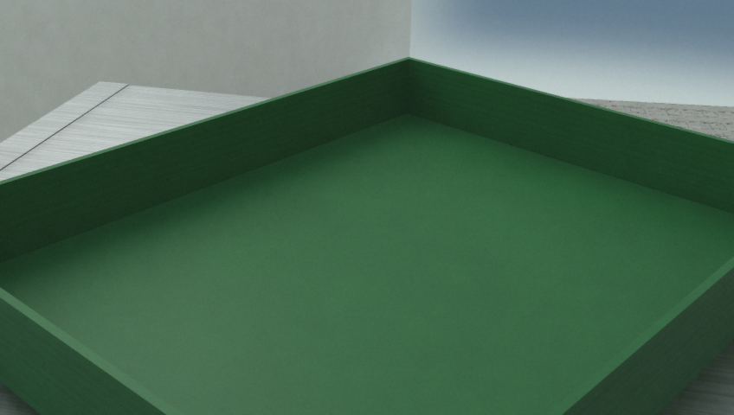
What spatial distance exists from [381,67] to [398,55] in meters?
5.081

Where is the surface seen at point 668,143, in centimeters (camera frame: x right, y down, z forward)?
(10.7, -2.2, 32.9)

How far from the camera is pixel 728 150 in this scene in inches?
12.39

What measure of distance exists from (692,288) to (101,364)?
0.562 ft

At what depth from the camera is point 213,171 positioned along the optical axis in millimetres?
333

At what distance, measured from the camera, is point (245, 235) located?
0.981 feet

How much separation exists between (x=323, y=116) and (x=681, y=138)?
13.5 centimetres

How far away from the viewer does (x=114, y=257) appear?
28.4 centimetres

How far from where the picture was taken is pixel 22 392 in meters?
0.223

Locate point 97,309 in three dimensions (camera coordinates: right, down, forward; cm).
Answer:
(-7.4, 2.8, 25.7)

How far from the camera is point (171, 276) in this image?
274 mm

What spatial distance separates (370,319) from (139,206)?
10.2 centimetres

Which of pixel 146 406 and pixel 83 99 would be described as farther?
pixel 83 99

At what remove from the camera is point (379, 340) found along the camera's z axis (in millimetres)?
245

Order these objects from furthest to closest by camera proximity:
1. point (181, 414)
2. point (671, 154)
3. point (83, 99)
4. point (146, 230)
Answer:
point (83, 99), point (671, 154), point (146, 230), point (181, 414)

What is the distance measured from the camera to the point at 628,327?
0.253 metres

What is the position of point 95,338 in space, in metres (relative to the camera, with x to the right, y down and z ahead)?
(-0.071, 0.034, 0.244)

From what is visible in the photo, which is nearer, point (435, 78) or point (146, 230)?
point (146, 230)

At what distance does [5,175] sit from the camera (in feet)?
1.140

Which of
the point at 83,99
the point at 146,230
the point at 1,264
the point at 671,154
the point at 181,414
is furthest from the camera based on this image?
the point at 83,99

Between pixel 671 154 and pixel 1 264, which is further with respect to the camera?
pixel 671 154

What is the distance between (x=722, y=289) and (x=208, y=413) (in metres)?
0.130

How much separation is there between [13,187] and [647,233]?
20.0 cm
